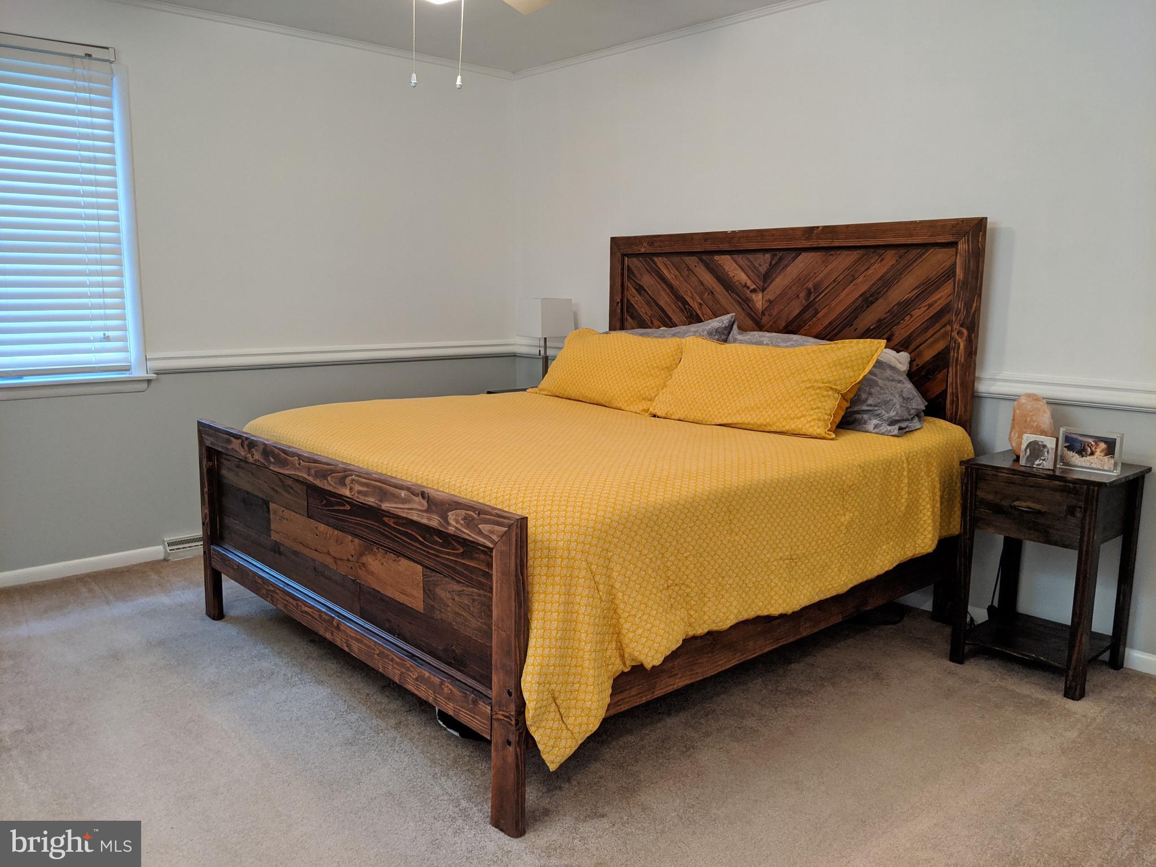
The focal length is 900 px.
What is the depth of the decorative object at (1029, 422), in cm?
310.1
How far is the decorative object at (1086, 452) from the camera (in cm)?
291.9
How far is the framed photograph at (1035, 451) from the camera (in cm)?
296.4
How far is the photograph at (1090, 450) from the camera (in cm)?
291.9
